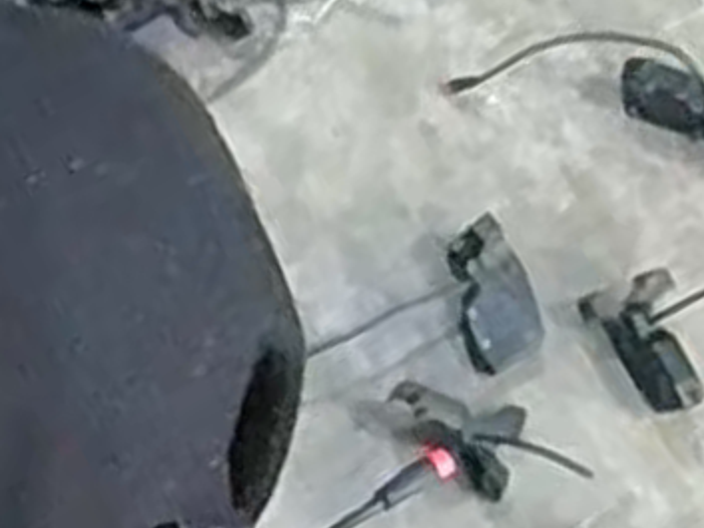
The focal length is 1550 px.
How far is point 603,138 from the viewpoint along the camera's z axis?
90.2 cm

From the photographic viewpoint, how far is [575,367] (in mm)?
854

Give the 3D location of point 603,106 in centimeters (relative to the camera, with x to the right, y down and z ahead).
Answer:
(14.5, -9.0, 91.4)

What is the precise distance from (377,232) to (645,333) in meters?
0.160

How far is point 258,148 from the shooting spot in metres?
0.890

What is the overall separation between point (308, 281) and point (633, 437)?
0.196 metres

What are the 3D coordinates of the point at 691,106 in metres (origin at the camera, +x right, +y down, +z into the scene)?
(0.188, -0.087, 0.884)

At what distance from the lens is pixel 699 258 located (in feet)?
2.897

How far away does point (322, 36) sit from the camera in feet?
3.028

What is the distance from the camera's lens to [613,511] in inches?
32.18

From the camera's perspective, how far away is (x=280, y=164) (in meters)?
0.886

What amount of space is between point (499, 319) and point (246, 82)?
0.676 feet

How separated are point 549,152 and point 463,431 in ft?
0.626

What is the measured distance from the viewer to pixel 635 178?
89.2cm

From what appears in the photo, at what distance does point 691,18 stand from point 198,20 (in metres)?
0.291

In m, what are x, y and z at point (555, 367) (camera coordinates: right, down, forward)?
(0.111, 0.057, 0.852)

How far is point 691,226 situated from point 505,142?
11.5 centimetres

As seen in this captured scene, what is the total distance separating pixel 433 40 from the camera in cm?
92.7
